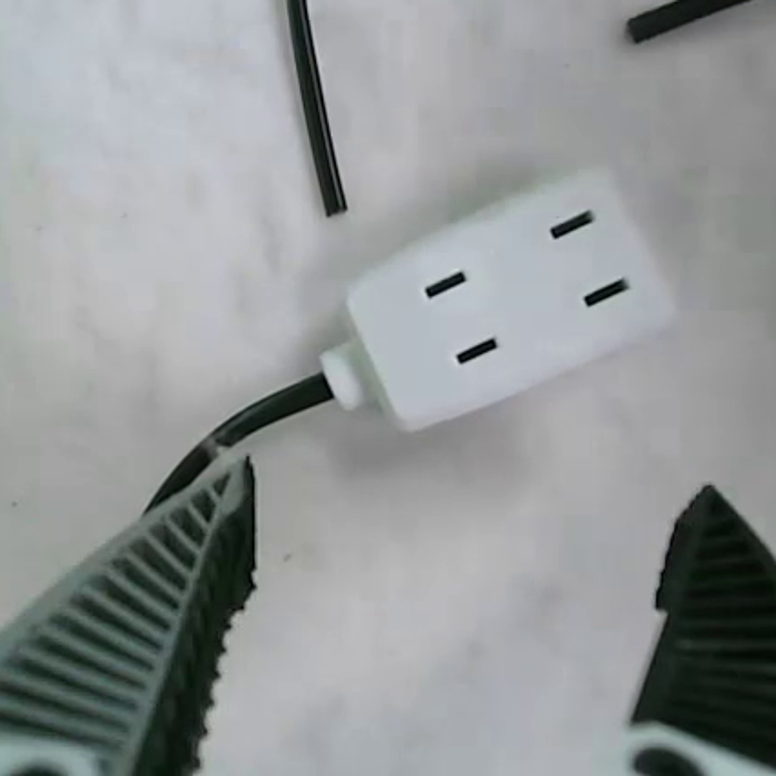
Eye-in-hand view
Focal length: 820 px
Planning a pinch grasp on the white outlet block: how wide is it in cm? 2.8 cm
How much does the white outlet block measure along its longest side in cm? 5.5 cm
